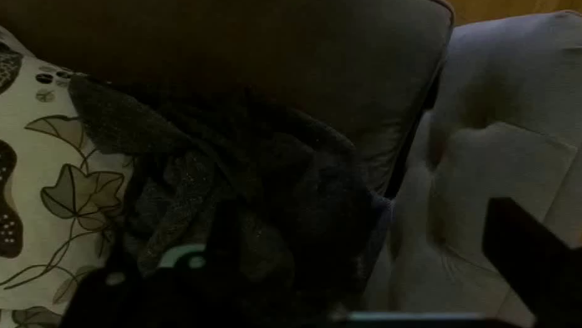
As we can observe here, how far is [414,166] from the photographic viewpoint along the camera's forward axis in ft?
2.500

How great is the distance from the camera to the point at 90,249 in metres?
0.642

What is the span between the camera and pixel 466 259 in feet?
1.850

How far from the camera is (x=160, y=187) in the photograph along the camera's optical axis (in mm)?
574

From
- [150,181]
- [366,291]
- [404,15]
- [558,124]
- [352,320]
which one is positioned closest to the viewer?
[352,320]

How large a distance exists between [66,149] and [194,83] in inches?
8.81

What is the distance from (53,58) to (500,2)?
108.5 cm

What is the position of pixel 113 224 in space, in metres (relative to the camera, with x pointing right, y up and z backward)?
(-0.263, -0.090, -0.670)

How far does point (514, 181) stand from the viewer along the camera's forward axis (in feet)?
1.802

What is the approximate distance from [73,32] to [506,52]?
630 mm

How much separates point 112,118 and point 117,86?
4.4cm

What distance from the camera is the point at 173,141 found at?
1.841 ft

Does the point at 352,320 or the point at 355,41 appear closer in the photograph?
the point at 352,320

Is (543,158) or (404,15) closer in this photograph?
(543,158)

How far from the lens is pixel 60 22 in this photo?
2.304 feet

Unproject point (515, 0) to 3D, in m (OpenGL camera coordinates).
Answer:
(0.589, 0.428, -1.211)

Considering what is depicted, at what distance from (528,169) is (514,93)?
96 mm

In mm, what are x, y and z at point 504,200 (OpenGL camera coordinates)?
(72, -12, -156)

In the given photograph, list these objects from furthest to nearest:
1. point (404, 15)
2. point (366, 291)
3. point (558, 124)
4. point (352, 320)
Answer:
point (366, 291) > point (404, 15) > point (558, 124) > point (352, 320)

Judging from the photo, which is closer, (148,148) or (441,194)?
(148,148)

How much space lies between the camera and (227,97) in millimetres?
674

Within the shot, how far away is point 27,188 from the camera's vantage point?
0.579m

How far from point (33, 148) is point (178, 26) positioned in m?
0.279
